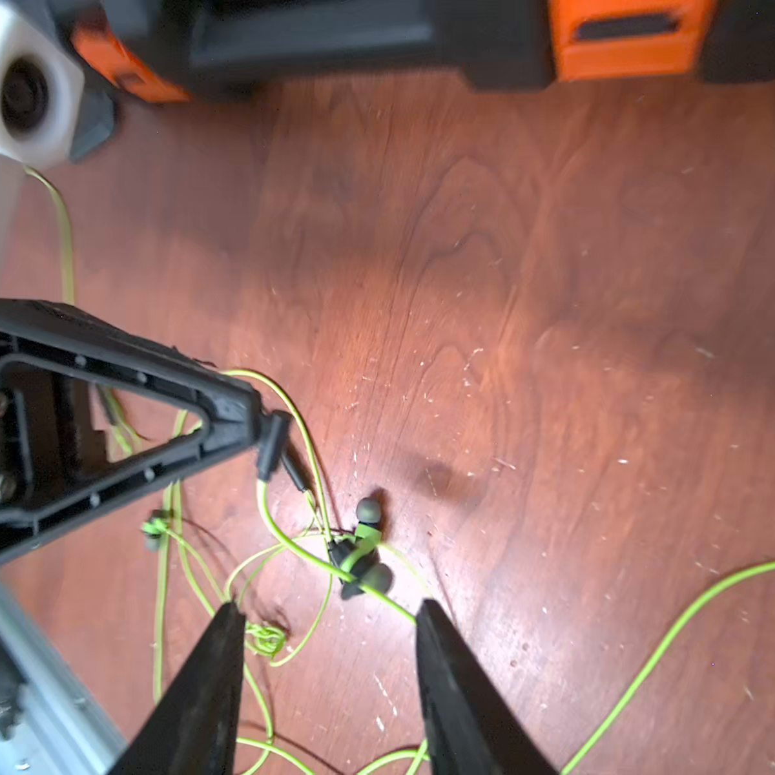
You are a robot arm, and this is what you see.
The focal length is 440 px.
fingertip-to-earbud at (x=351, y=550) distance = 4.4 inches
